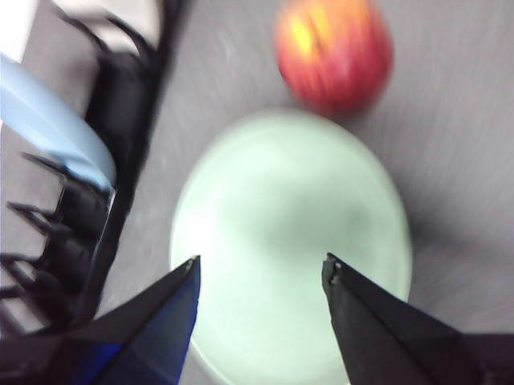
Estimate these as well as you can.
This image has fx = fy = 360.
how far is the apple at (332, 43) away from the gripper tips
around 144 mm
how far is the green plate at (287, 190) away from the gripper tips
around 163 mm
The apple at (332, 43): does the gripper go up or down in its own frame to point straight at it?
up
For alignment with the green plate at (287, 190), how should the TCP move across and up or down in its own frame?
right: 20 mm / down: 28 mm
